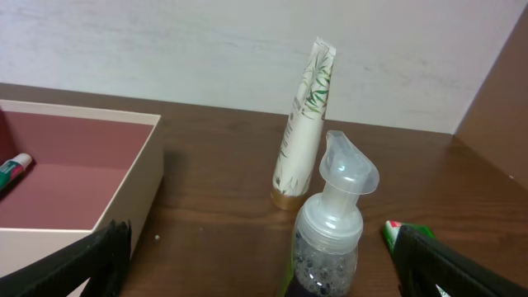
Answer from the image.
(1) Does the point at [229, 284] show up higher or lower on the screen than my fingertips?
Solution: Lower
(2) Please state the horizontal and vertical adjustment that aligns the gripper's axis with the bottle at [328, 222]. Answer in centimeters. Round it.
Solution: 4 cm right, then 4 cm down
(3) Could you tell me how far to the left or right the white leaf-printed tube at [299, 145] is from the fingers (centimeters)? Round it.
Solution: 4 cm right
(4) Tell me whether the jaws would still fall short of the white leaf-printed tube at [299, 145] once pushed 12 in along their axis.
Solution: No
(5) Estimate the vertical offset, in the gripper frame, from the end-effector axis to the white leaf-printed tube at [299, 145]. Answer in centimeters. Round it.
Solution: 5 cm down
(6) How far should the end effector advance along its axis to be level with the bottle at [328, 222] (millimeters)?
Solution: 60 mm
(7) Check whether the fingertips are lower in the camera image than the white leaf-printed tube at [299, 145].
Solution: Yes
